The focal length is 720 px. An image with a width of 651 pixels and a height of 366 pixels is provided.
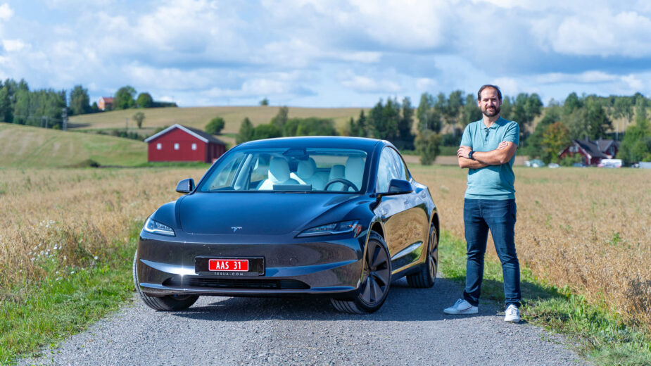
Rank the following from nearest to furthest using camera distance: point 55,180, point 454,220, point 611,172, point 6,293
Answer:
point 6,293 → point 454,220 → point 55,180 → point 611,172

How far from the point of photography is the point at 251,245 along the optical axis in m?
5.67

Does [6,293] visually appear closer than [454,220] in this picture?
Yes

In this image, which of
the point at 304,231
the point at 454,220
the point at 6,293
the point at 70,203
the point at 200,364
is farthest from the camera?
the point at 70,203

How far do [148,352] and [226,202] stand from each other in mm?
1739

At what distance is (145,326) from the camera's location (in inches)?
229

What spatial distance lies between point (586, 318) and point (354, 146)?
2.78 meters

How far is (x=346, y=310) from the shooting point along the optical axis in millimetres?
6133

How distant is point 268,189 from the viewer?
6.96 metres

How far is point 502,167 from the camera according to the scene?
6285mm

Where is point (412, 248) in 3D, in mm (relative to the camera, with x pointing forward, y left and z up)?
(7422, -897, -682)

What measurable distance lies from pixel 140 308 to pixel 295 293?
1.75 meters

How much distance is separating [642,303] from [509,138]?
1.75 metres

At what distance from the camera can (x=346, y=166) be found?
7.04m

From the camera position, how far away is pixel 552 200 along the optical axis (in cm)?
2028

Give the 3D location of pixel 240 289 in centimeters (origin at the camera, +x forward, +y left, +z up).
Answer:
(572, 68, -85)

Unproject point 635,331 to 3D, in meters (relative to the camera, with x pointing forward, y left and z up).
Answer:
(5.61, -2.42, -1.16)

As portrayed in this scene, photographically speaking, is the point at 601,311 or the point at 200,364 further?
the point at 601,311

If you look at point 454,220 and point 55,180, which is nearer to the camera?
point 454,220

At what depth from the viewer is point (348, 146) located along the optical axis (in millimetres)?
7363

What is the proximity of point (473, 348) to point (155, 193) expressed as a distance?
18.0 meters

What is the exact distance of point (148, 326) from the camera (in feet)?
19.0

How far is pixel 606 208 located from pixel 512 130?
1165 centimetres
